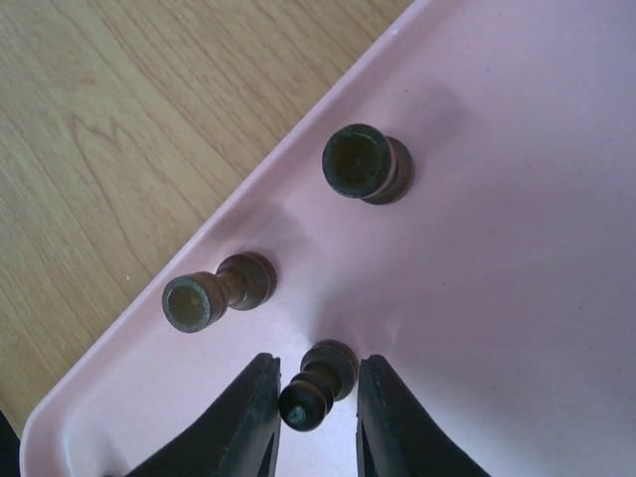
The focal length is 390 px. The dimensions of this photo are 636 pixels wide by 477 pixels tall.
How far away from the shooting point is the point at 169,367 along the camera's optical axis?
0.13m

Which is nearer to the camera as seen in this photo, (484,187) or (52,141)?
(484,187)

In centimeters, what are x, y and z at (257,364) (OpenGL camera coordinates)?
(-1.3, -2.6, -8.0)

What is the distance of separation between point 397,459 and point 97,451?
0.456ft

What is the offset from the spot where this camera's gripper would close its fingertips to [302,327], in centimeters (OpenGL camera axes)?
(-0.6, 0.8, -1.7)

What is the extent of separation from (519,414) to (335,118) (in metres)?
0.09

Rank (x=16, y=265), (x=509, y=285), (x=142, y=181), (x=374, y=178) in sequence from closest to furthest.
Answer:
1. (x=374, y=178)
2. (x=509, y=285)
3. (x=142, y=181)
4. (x=16, y=265)

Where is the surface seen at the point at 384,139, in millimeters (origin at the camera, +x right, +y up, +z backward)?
(12, 18, -70)

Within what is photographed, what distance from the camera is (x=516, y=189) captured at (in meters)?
0.09

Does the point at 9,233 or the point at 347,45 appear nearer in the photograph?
the point at 347,45

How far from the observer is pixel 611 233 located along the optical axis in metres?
0.09

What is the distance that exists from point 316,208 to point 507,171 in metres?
0.05

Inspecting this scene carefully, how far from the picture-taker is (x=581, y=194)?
0.09 m

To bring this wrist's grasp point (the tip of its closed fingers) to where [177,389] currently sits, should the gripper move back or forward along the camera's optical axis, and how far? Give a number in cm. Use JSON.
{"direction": "forward", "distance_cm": 3.4}

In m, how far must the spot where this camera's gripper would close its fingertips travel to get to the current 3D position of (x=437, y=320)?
0.03

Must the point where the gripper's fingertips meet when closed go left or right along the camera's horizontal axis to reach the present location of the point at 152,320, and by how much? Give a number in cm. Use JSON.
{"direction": "left", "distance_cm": 5.5}

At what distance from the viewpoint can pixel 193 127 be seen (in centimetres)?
12.2

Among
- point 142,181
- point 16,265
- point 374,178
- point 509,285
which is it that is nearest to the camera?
point 374,178

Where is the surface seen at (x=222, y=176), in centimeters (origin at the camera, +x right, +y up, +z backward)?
(-3.0, 1.9, -12.0)

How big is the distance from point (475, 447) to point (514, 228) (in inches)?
2.23

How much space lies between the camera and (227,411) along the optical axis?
62mm

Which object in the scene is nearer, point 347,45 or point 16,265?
point 347,45

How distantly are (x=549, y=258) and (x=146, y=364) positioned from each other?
12.6 centimetres

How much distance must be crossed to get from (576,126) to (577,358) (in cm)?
5.3

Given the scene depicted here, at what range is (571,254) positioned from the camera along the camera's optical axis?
0.09 m

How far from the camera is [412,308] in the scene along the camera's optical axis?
101 millimetres

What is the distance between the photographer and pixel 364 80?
0.09 meters
